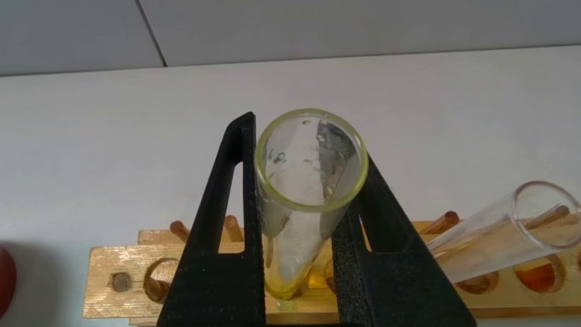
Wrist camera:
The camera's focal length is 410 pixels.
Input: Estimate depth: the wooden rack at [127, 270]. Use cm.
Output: Estimated at 20.1 cm.
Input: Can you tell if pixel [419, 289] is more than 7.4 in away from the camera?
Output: No
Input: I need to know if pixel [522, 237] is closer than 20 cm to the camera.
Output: Yes
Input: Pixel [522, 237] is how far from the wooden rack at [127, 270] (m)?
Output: Looks like 0.172 m.
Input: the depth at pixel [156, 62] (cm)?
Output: It's about 35.9 cm away.
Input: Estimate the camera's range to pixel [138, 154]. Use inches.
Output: The depth is 13.0 in.
